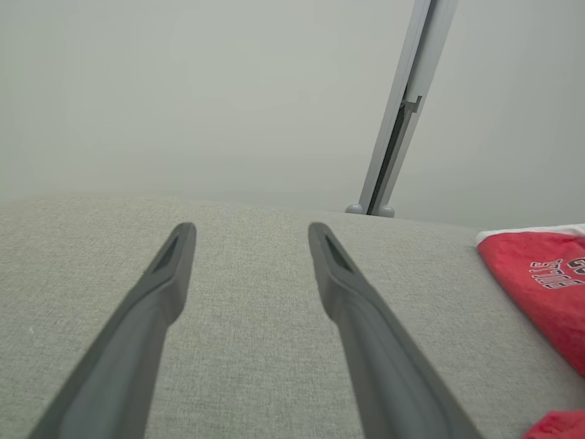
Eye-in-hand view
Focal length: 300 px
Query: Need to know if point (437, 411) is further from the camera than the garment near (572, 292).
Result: No
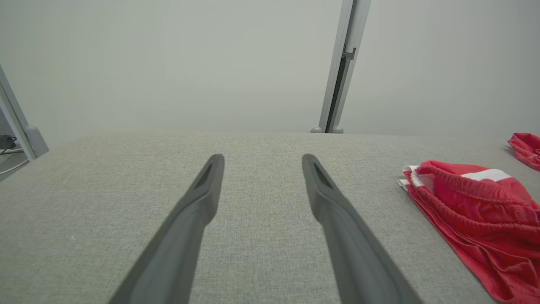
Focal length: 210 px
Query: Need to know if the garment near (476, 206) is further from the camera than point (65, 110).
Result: No
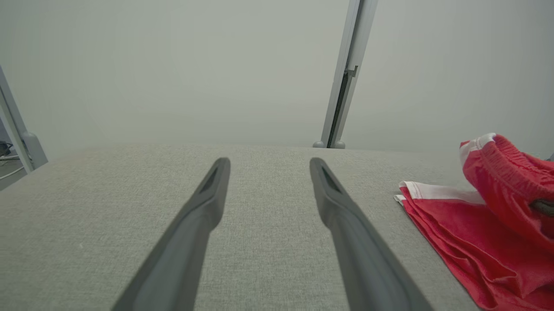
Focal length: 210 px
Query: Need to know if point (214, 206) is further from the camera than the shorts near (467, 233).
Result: No
